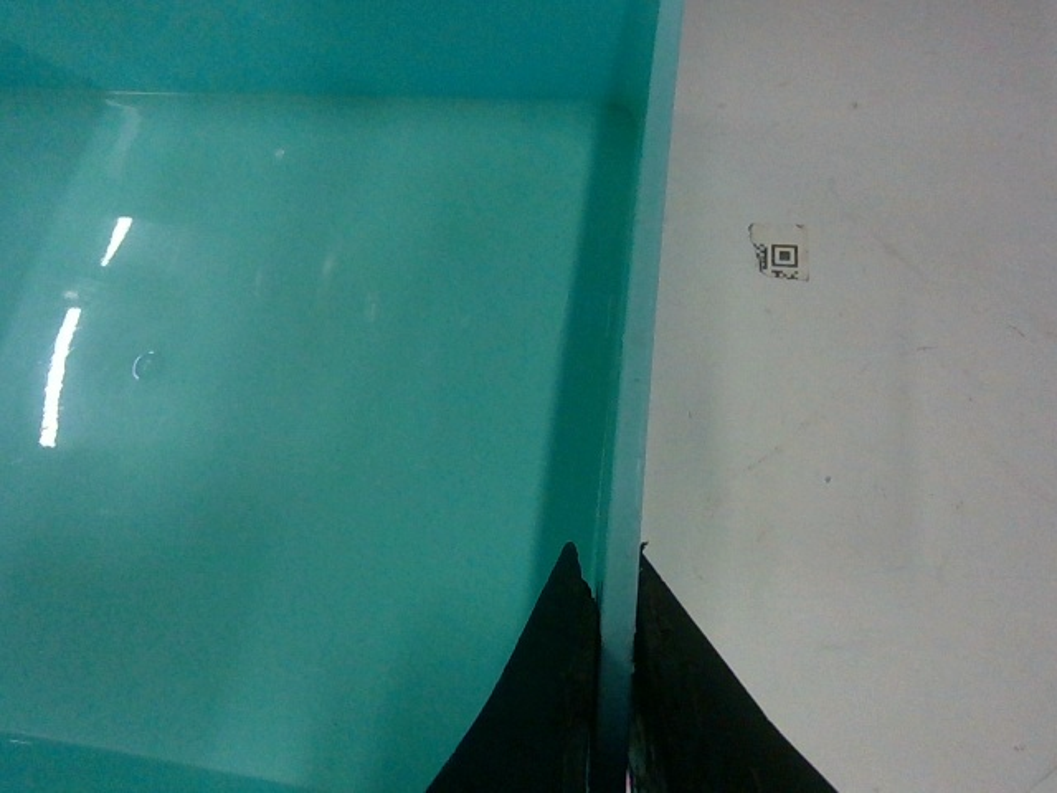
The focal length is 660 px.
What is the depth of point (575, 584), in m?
0.086
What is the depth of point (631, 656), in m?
0.079
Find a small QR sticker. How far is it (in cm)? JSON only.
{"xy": [780, 246], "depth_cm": 20.8}
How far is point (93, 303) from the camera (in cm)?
22.4
